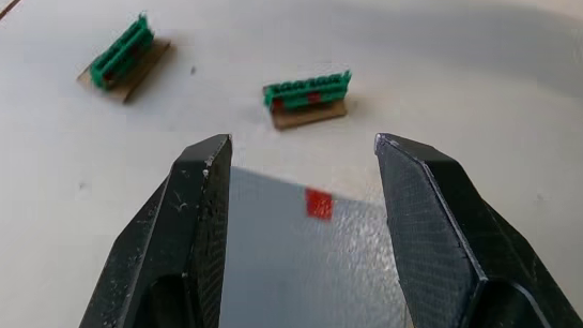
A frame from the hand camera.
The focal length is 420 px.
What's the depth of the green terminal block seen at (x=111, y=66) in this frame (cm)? 22.2 cm.
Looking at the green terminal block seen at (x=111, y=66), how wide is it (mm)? Just about 17 mm.
